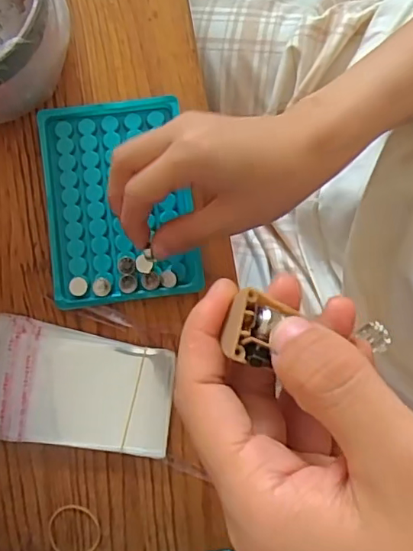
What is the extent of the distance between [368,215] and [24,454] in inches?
10.08

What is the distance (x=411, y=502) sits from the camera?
0.125 m

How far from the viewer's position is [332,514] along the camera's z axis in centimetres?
13.0

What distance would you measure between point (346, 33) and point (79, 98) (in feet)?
0.654

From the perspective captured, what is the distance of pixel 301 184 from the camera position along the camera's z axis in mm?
266

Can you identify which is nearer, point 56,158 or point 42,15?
point 42,15

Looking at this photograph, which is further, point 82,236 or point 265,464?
point 82,236

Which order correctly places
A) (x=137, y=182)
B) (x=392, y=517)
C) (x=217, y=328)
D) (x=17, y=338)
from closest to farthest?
(x=392, y=517) → (x=217, y=328) → (x=137, y=182) → (x=17, y=338)

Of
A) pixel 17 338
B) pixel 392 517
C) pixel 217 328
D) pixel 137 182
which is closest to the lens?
pixel 392 517

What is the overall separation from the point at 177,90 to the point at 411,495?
28.8cm

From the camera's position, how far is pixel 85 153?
1.081 ft

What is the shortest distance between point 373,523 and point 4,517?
0.270 m

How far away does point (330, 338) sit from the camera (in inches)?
5.65

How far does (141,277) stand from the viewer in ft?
1.075

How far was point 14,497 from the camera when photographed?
32.6 cm

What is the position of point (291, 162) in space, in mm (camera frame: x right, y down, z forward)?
(42, -57, 259)

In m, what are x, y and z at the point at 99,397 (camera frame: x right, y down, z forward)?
(-0.067, 0.075, 0.329)

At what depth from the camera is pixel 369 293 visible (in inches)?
13.65

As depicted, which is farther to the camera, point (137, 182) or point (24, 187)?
point (24, 187)

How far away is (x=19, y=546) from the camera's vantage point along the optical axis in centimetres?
32.4

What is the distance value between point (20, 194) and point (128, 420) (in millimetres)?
161

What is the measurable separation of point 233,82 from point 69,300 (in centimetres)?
20.7

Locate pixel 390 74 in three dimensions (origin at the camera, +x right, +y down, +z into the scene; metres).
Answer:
(0.096, -0.106, 0.270)
